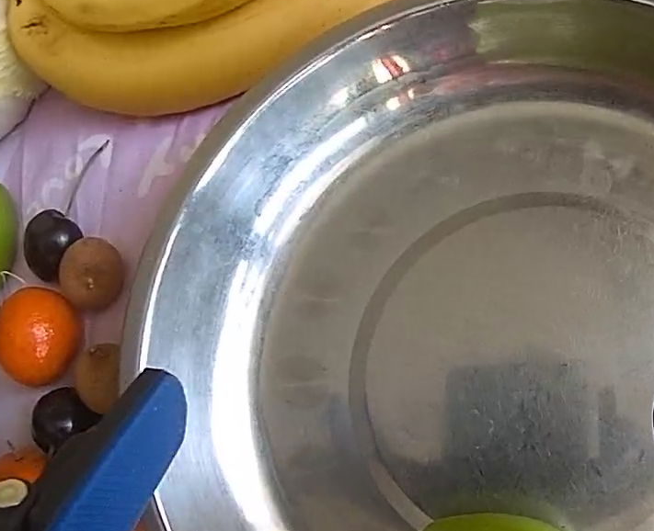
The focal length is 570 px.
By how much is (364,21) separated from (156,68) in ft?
0.285

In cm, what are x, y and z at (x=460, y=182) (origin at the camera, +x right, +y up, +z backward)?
(4.2, 2.6, -17.4)

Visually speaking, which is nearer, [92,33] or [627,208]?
[627,208]

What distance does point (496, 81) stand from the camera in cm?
16.9

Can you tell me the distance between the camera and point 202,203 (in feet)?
0.549

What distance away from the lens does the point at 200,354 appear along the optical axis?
0.170 metres

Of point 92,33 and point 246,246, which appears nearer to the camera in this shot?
point 246,246

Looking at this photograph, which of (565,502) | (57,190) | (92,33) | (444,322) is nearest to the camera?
(565,502)

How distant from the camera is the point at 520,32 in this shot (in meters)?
0.156

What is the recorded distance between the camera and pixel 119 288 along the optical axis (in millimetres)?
200

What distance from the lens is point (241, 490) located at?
0.163 metres

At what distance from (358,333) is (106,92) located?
0.138m

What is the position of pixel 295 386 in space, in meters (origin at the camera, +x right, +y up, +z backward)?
(-0.010, -0.038, -0.174)

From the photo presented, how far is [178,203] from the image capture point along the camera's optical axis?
16.5 cm

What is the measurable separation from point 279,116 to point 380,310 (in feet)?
0.219

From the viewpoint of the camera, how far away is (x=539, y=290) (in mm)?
159

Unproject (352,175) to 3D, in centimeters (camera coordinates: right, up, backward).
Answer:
(0.8, 2.9, -18.3)

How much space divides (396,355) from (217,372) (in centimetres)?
5.5

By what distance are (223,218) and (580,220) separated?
4.32 inches

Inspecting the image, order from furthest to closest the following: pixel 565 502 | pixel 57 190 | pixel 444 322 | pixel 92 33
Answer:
pixel 57 190, pixel 92 33, pixel 444 322, pixel 565 502

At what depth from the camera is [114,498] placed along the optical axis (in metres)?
0.084

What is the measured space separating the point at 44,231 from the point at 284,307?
104mm

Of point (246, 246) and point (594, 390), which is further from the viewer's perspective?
point (246, 246)
